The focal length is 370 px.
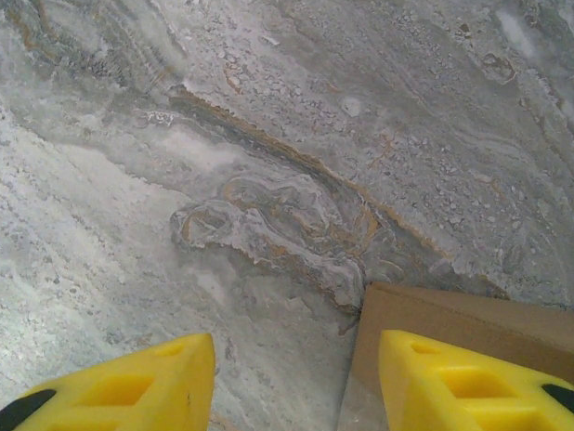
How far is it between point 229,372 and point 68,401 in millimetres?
119

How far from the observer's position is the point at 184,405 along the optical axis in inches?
2.80

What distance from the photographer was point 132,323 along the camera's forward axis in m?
0.165

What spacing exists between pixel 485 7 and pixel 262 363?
233mm

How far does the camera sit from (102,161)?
0.168 meters

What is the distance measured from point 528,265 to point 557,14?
15.4cm

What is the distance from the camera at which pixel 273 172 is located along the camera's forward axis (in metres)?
0.181

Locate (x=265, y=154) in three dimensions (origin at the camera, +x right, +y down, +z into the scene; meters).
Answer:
(-0.011, -0.030, 0.181)

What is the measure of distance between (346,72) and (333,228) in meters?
0.083

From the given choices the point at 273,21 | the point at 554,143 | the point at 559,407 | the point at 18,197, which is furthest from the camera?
the point at 554,143

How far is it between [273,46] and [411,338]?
15.8 centimetres

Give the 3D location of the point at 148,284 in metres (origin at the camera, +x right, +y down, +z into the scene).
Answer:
(-0.064, 0.032, 0.168)

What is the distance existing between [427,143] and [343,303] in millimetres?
97

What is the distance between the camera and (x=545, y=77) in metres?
0.213

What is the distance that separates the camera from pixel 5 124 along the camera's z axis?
16.2 centimetres

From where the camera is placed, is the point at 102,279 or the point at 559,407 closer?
the point at 559,407

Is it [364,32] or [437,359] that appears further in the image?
[364,32]

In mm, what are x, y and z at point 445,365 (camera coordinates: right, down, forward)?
(31, 29, 69)

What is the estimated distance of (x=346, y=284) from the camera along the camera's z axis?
0.603ft

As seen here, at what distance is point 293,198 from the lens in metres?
0.182

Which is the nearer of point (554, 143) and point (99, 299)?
point (99, 299)

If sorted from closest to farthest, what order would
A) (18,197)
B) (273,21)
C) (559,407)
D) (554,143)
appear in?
1. (559,407)
2. (18,197)
3. (273,21)
4. (554,143)

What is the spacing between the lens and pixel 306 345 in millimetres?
178
